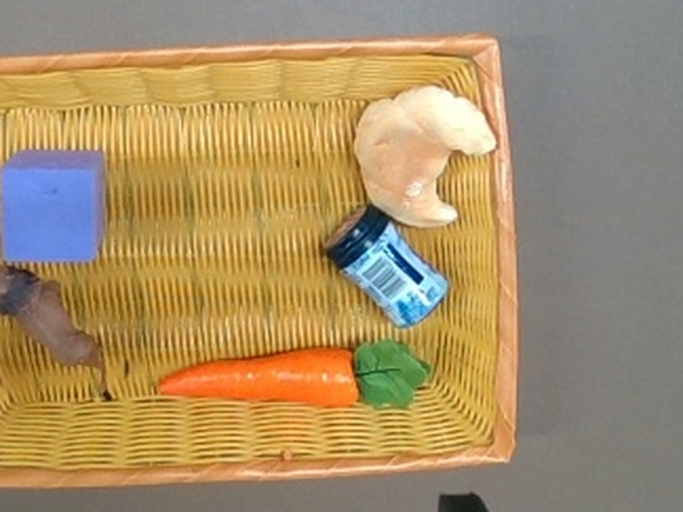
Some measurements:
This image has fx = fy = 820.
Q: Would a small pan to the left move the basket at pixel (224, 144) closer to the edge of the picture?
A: No
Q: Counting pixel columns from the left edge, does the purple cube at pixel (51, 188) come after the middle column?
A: No
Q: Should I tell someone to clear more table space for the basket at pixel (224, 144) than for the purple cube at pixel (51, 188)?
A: Yes
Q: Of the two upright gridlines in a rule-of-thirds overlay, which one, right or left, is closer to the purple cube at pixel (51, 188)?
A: Left
